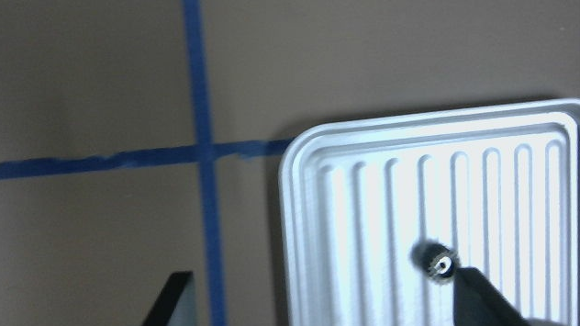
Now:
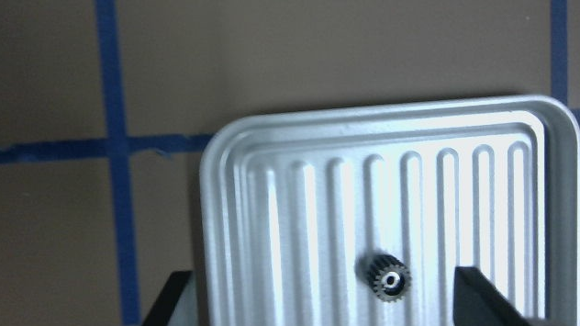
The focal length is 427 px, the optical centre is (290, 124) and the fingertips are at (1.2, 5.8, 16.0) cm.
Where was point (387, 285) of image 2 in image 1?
[439, 270]
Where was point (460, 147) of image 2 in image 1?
[502, 146]
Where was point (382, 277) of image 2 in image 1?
[435, 263]
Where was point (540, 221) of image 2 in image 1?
[573, 211]
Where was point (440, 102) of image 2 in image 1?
[483, 107]
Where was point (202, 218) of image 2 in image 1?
[281, 214]
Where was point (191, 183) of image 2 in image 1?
[268, 183]
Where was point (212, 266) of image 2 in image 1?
[288, 256]
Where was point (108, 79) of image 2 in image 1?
[197, 93]
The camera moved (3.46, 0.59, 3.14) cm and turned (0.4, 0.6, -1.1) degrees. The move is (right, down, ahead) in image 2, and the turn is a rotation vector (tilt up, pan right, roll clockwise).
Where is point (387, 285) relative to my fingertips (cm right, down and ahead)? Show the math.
Same point in image 1: (439, 270)
Lens distortion: small
Corrected for the turn = (439, 270) rotated by (-0.4, -0.6, 1.1) degrees = (432, 276)
Shift in x = 432 - 387 = 45 px
Pixels from centre = 432 - 290 = 142 px
Depth = (focal length · move right - pixels from centre · move ahead) / shift = (427 · 3.46 - 142 · 3.14) / 45 = (1477.42 - 445.88) / 45 = 1031.54 / 45 = 22.9 cm
Right of the camera = (x - centre x) · depth / focal length = (387 - 290) · 22.9 / 427 = 5.2 cm
Down from the camera = (y - centre y) · depth / focal length = (285 - 124) · 22.9 / 427 = 8.6 cm
Offset = (right, down, depth) - fingertips = (5.2, 8.6, 22.9) - (1.2, 5.8, 16.0) = (4.0, 2.8, 6.9) cm
Is that point where the fingertips would close? no
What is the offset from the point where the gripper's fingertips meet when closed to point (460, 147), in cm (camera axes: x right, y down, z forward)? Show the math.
Same point in image 1: (502, 146)
Lens distortion: small
Corrected for the turn = (502, 146) rotated by (-0.4, -0.6, 1.1) degrees = (496, 153)
Shift in x = 496 - 460 = 36 px
Pixels from centre = 496 - 290 = 206 px
Depth = (focal length · move right - pixels from centre · move ahead) / shift = (427 · 3.46 - 206 · 3.14) / 36 = (1477.42 - 646.84) / 36 = 830.58 / 36 = 23.1 cm
Right of the camera = (x - centre x) · depth / focal length = (460 - 290) · 23.1 / 427 = 9.2 cm
Down from the camera = (y - centre y) · depth / focal length = (147 - 124) · 23.1 / 427 = 1.2 cm
Offset = (right, down, depth) - fingertips = (9.2, 1.2, 23.1) - (1.2, 5.8, 16.0) = (8.0, -4.6, 7.1) cm
Is that point where the fingertips would close? no
